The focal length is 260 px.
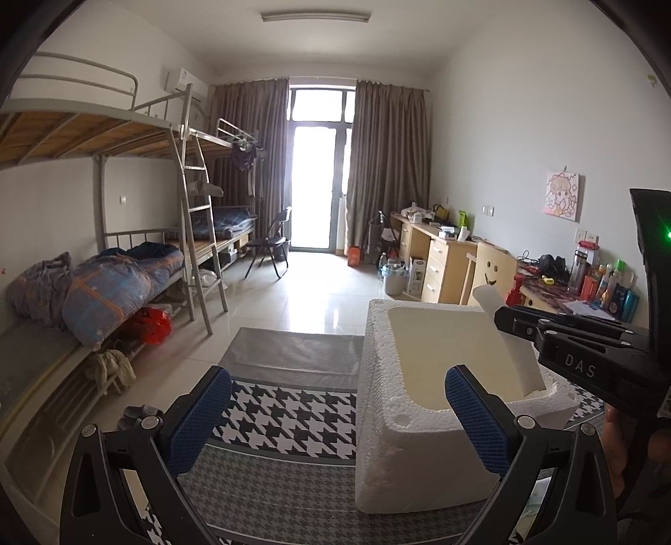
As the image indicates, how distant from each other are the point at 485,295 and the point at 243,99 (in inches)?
164.51

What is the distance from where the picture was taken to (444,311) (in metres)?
0.270

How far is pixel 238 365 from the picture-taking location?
398mm

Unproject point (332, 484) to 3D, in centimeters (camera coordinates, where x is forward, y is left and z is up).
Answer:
(22.2, 0.5, -20.6)

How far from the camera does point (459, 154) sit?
7.917ft

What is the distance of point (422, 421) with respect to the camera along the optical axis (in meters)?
0.130

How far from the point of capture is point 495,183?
71.55 inches

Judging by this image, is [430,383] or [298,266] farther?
[298,266]

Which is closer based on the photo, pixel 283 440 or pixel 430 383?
pixel 283 440

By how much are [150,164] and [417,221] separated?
3082 mm

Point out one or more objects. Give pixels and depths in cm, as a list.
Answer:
- white styrofoam box (379,424): 13.8 cm

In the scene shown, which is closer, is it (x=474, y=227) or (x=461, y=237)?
(x=461, y=237)

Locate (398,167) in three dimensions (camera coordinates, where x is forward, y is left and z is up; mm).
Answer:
(3332, -876, 1791)

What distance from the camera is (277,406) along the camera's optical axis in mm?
326

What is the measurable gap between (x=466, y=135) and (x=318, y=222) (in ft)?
7.958

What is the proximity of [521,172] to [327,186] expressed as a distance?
2722 mm

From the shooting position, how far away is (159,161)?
7.236ft

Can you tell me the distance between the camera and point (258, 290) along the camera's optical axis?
251.7 centimetres
